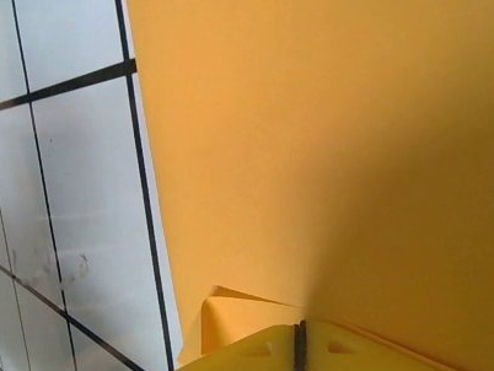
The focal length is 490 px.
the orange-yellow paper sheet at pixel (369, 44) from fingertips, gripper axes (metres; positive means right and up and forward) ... [0.010, 0.057, 0.007]
